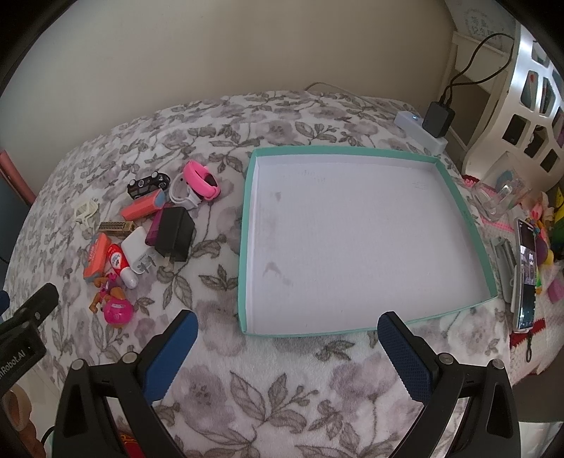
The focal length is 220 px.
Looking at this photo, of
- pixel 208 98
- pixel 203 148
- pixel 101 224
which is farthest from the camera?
pixel 208 98

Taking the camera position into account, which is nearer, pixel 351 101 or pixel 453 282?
pixel 453 282

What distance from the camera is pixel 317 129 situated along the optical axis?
33.7 centimetres

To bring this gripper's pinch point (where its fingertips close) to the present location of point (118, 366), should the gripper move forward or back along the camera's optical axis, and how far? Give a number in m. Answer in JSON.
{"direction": "back", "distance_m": 0.076}

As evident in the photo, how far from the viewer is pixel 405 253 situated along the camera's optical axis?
0.732ft

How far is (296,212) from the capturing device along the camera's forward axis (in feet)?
0.833

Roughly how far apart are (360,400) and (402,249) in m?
0.169

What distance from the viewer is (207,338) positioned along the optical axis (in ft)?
0.631

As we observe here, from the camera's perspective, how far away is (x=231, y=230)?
0.819ft

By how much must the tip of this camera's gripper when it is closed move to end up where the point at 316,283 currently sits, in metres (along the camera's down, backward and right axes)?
(-0.001, -0.084, 0.029)

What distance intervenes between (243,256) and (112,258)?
18.6 centimetres

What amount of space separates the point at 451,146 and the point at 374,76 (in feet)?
0.866

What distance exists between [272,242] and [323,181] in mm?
111

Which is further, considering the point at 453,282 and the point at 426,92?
the point at 426,92

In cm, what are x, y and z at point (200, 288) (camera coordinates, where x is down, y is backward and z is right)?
(4.3, -21.8, -9.1)

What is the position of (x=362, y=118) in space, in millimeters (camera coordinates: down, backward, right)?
(-262, -362, 156)

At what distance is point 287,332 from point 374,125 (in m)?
0.396

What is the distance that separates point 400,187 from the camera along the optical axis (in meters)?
0.270

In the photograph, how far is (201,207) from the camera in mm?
269

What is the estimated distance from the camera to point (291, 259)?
0.744 feet

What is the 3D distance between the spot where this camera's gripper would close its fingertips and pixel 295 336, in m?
0.068

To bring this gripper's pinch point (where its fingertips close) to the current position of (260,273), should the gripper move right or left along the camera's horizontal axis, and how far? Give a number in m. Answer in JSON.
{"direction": "left", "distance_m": 0.027}

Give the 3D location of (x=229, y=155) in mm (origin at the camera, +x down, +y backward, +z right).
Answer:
(-145, -311, -88)

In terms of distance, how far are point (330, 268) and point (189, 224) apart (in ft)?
0.543

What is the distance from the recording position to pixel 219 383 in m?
0.170

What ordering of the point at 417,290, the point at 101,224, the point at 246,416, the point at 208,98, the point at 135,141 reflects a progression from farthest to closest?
the point at 208,98
the point at 135,141
the point at 101,224
the point at 417,290
the point at 246,416

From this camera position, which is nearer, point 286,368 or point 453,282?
point 286,368
